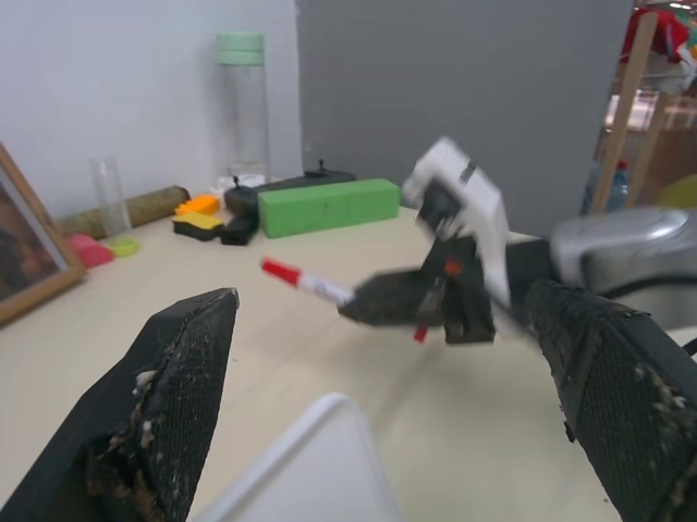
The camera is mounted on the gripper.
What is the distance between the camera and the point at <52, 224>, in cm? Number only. 44.8
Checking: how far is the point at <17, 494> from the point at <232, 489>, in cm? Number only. 21.3
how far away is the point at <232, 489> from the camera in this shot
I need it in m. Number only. 0.239
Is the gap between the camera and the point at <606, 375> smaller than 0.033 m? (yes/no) No.
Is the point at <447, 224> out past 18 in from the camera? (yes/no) No.
